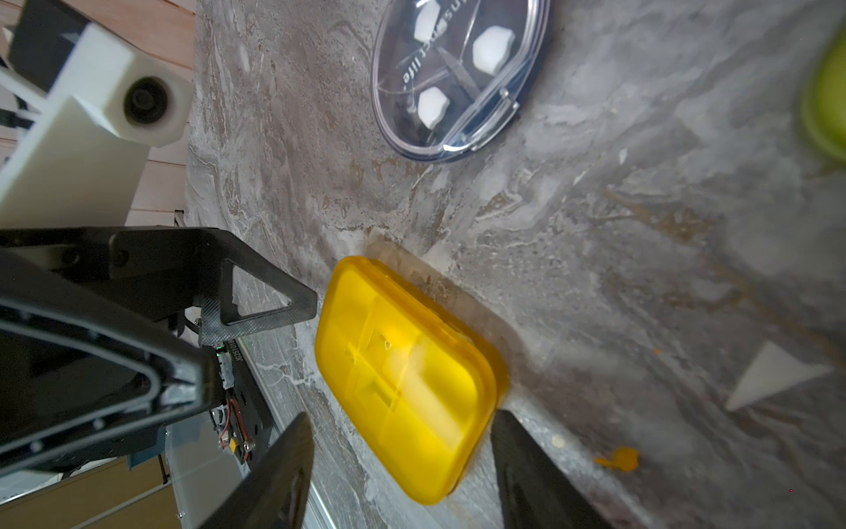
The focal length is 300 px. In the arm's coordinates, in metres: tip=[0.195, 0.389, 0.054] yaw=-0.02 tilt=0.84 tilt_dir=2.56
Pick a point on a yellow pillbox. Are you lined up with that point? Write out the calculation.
Yellow pillbox: pixel (407, 380)
Where the gripper would land, going straight down: (444, 405)
Offset right in the picture ≈ -0.018 m
Offset up in the picture ≈ 0.003 m
Picture right, in the arm's axes = (cos(yaw), sin(yaw)) = (cos(-0.02), sin(-0.02)) = (1.000, -0.020)
Picture up, in the arm's axes = (-sin(yaw), cos(yaw)) = (0.020, 1.000)
Move = offset right · picture right + offset up · picture up = -0.018 · (1.000, -0.020) + 0.003 · (0.020, 1.000) = (-0.018, 0.003) m
New position = tip + move = (0.195, 0.389) + (-0.018, 0.003) = (0.177, 0.392) m
Length of the move = √((-0.018)² + 0.003²) = 0.018 m
Lined up (within 0.02 m)? 0.018 < 0.02, so yes
